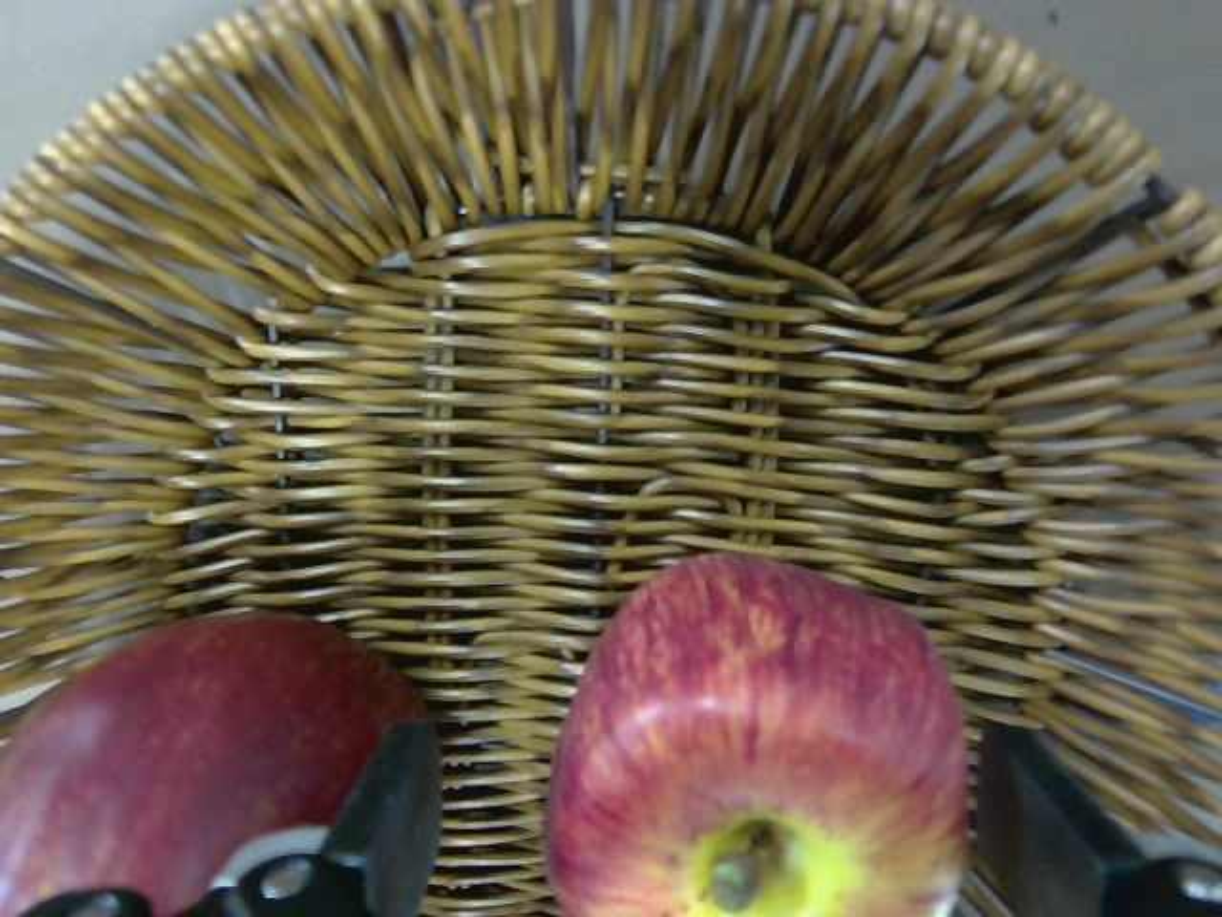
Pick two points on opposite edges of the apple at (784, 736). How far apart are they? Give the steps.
True size: about 6.4 cm
Edges: (562, 736), (963, 736)
Apparent size = 963 - 562 = 401 px
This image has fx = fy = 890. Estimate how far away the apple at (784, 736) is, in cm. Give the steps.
Depth = focal length * true size / apparent size = 890 * 6.4 / 401 = 14.2 cm
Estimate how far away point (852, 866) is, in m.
0.134
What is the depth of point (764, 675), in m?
0.135
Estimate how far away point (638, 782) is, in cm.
13.5
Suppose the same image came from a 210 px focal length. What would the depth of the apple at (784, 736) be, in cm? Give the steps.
Depth = focal length * true size / apparent size = 210 * 6.4 / 401 = 3.4 cm
